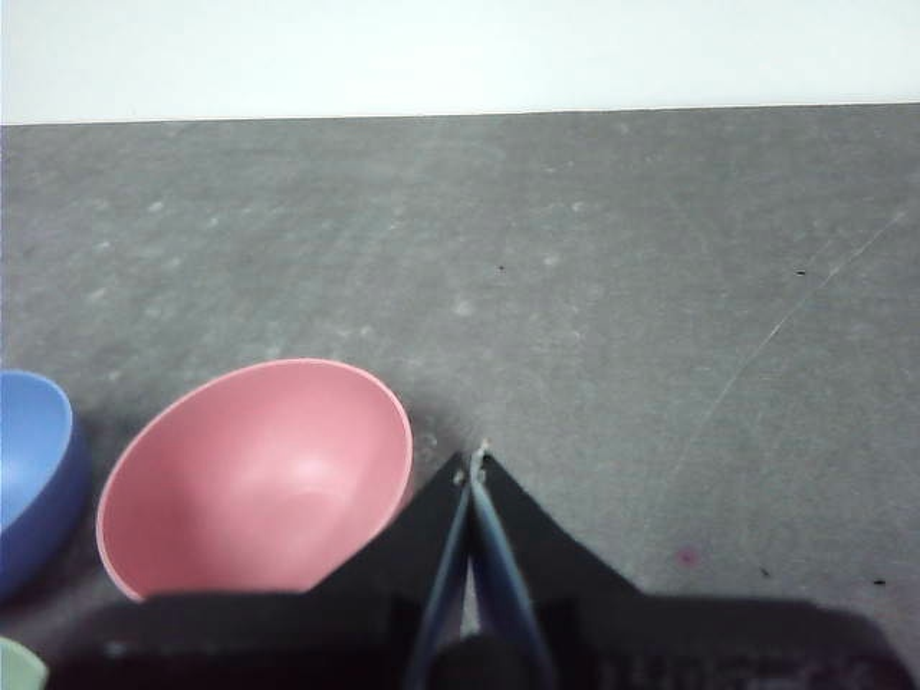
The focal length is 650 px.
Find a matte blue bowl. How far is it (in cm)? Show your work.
Pixel: (43, 446)
Opposite edges: (45, 378), (45, 561)
Size in pixels = 561 − 378 = 183 px
Actual size ≈ 10.1 cm
Distance from the camera = focal length × actual size ÷ size in pixels = 650 × 10.1 ÷ 183 = 35.9 cm
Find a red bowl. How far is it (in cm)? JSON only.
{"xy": [266, 475], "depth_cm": 37.8}
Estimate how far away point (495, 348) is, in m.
0.460
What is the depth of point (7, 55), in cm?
79.1
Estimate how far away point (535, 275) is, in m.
0.516
